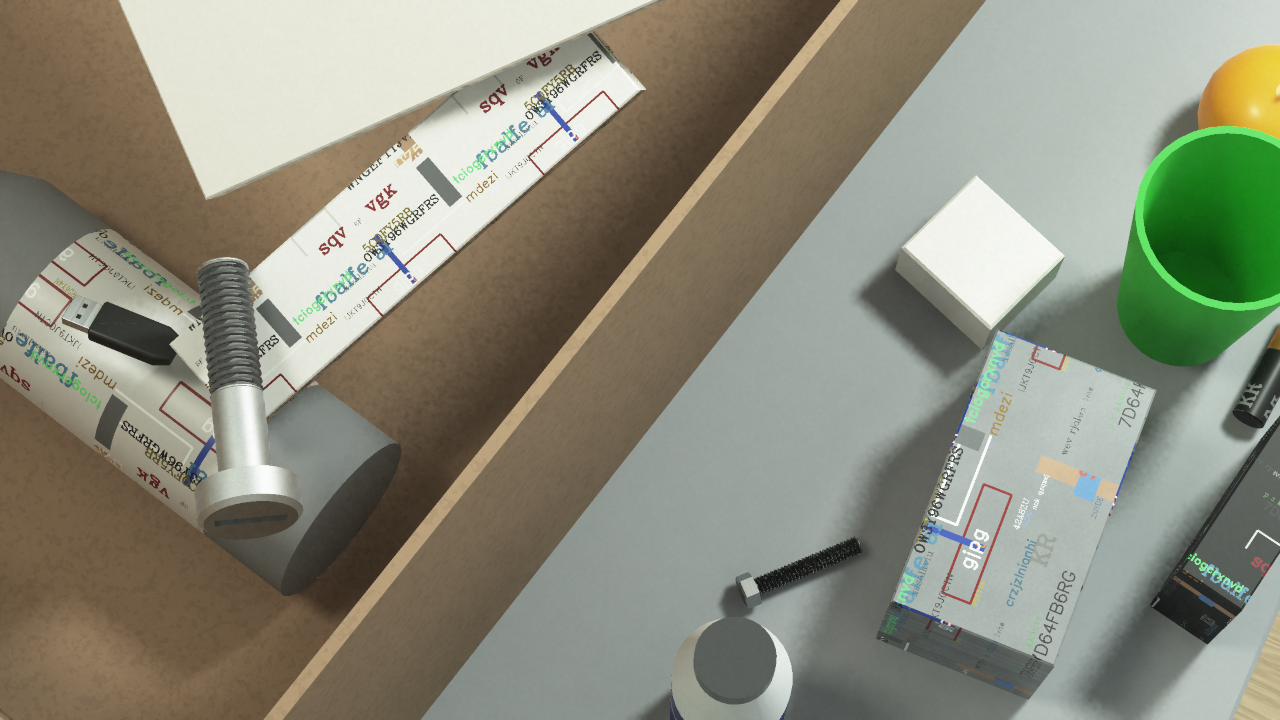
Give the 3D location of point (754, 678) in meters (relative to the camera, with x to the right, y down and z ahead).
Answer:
(0.041, 0.115, 1.001)

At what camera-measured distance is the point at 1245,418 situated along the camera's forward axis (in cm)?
116.0

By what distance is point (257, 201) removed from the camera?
119.3 cm

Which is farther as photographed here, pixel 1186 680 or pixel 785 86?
pixel 1186 680

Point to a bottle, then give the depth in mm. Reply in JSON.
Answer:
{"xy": [730, 673], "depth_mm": 1002}

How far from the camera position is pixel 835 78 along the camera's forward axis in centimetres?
103.8

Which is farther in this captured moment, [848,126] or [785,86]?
[848,126]

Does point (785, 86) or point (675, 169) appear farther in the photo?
point (675, 169)

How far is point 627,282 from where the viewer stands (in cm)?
95.4

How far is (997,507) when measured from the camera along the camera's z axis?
1.079 m

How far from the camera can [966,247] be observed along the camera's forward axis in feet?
3.794

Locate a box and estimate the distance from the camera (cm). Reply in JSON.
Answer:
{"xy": [420, 210], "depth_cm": 103.8}

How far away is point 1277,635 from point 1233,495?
3.214 ft

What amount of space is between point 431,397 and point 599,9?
0.229 meters

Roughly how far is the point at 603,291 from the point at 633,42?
115mm

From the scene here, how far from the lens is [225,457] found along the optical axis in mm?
998

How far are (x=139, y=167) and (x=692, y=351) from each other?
257 millimetres

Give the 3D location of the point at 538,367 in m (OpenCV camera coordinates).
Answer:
(-0.043, 0.003, 1.171)

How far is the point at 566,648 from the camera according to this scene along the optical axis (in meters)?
1.140
